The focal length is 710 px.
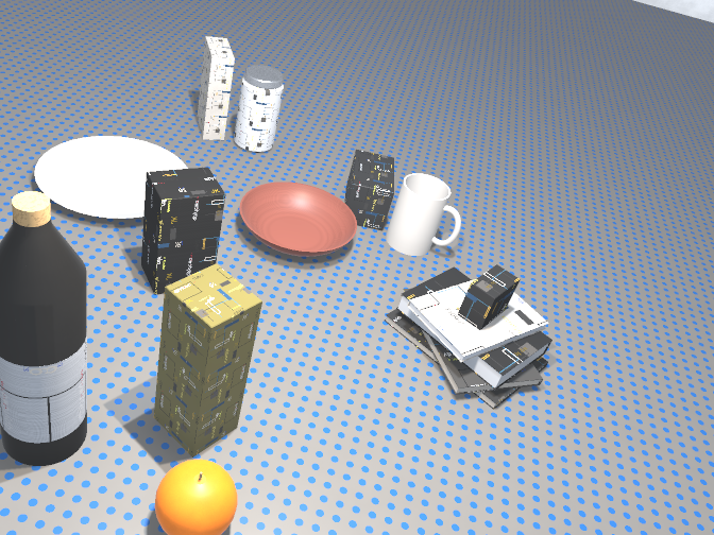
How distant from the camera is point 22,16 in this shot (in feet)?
5.17

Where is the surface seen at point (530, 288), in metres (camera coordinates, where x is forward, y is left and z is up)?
(1.201, -0.291, -0.035)

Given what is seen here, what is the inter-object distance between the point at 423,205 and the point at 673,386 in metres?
0.46

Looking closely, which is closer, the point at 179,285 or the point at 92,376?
the point at 179,285

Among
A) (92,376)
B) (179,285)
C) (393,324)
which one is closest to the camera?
(179,285)

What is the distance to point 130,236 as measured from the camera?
3.487 feet

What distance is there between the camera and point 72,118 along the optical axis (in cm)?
128.7

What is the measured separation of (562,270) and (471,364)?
0.38 meters

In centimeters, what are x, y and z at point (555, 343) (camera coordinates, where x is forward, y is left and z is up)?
(110.1, -30.4, -11.7)

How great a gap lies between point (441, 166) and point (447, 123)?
211 mm

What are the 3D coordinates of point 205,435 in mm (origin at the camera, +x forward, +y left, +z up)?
(782, 169, -188)

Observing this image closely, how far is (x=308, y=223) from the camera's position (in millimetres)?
1192

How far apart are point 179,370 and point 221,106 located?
2.291 feet

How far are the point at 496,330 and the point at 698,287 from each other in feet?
1.82

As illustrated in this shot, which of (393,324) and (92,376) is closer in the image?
(92,376)

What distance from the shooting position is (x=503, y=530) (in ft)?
2.67

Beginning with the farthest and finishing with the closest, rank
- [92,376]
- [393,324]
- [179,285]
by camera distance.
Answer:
[393,324], [92,376], [179,285]

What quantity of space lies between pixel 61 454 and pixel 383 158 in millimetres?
753

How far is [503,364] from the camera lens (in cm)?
95.2

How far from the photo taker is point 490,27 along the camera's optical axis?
228.3 cm

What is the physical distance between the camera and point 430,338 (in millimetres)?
1004

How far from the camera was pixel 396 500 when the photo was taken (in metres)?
0.81
